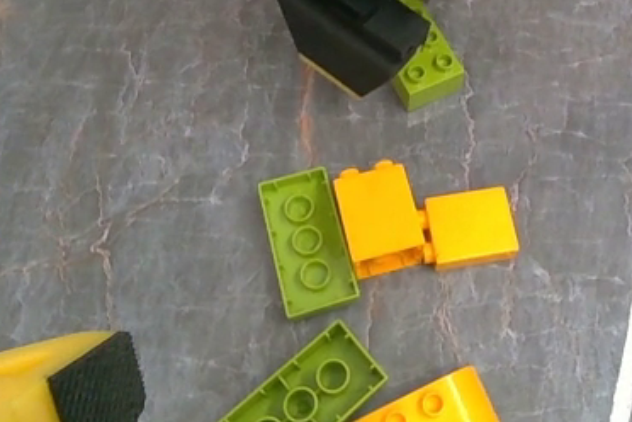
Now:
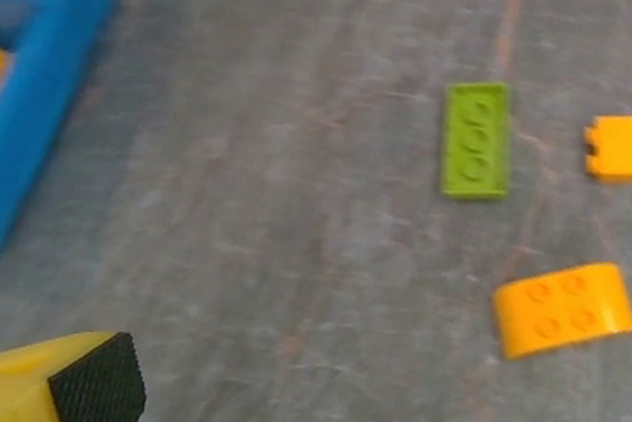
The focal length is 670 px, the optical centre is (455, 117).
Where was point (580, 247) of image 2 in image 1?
[427, 351]
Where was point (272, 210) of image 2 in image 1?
hidden
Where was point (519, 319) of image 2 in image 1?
out of view
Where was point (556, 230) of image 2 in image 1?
[397, 336]
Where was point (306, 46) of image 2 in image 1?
[48, 152]
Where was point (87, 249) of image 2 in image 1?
out of view
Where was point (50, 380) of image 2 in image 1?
on the gripper
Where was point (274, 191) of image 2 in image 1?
hidden
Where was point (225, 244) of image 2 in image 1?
out of view
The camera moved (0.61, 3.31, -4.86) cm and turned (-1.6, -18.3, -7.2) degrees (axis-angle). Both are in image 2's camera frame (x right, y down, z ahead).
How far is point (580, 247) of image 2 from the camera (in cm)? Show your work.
Same point in image 1: (427, 351)
Lens distortion: small
Without the rotation = (427, 351) rotated by (1.6, 18.3, 7.2) degrees = (615, 345)
Disparity in y = 345 − 247 = 98 px
Pixels from centre = 345 − 117 = 228 px
Depth = (focal length × move down − pixels from centre × move ahead) ÷ disparity = (670 × 3.31 − 228 × (-4.86)) ÷ 98 = (2217.7 − (-1108.08)) ÷ 98 = 3325.78 ÷ 98 = 33.9 cm
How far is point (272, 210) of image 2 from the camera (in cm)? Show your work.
Same point in image 1: hidden, so can't triangulate
Depth ≈ 36.7 cm
